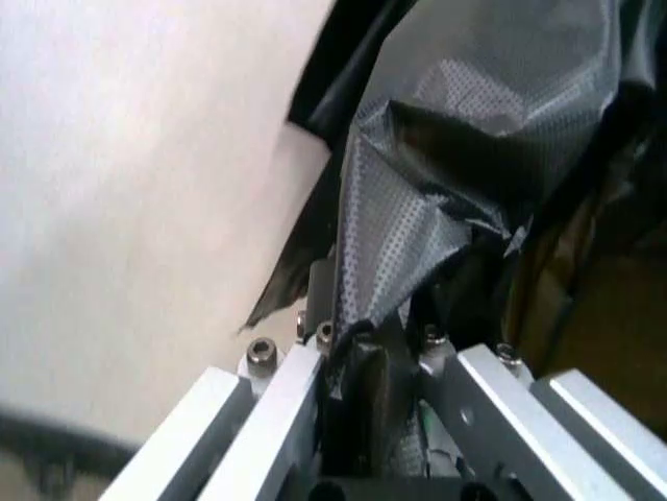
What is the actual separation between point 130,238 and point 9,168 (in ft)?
0.318

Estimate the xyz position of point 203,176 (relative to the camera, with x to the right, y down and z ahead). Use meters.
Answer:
(-0.113, -0.049, 0.293)

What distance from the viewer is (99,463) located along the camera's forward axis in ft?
1.295

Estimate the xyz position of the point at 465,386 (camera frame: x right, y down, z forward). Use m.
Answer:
(0.031, 0.024, 0.079)

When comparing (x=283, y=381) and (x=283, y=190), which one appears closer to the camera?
(x=283, y=381)

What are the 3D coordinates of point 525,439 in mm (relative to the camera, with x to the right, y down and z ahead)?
(36, 26, 62)

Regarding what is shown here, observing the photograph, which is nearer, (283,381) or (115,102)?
(283,381)

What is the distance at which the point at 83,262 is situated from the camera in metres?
0.311

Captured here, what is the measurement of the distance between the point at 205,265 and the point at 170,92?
0.122 meters

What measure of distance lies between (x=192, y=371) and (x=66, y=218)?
0.165 metres

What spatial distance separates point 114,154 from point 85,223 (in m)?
0.060

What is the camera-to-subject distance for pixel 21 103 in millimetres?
258

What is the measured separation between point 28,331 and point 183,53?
26.9 centimetres

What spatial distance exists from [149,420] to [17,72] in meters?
0.288

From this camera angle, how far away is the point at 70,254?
30.7 centimetres

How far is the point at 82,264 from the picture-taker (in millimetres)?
312

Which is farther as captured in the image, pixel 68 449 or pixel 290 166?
pixel 68 449

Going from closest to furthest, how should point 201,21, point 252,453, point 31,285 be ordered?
point 252,453
point 201,21
point 31,285

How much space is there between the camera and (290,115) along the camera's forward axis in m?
0.283

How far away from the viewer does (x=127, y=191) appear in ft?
0.955

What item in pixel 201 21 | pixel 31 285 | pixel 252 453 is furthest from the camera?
pixel 31 285

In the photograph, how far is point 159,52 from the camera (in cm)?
25.4

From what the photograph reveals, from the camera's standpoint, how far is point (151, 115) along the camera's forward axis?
0.270m
